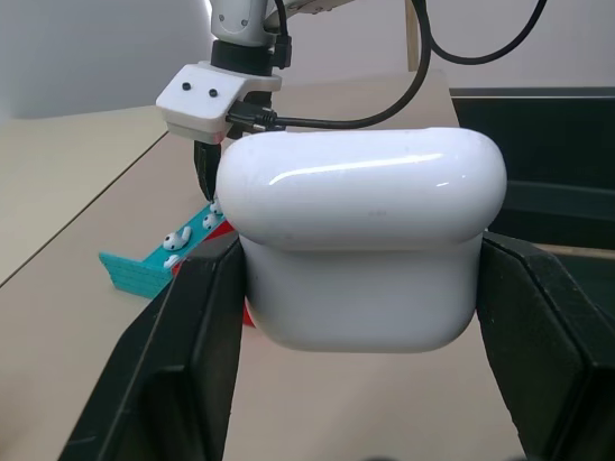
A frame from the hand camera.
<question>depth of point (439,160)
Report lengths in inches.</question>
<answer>2.9 in, roughly.</answer>
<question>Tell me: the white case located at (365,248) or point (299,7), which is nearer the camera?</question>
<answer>That would be the white case located at (365,248).</answer>
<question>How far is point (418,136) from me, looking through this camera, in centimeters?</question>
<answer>Roughly 7.8 cm.</answer>
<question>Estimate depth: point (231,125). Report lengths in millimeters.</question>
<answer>Maybe 300 mm.</answer>
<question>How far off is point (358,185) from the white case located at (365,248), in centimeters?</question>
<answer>I get 1.3 cm.</answer>
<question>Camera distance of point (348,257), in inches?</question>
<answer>3.4 in or so.</answer>
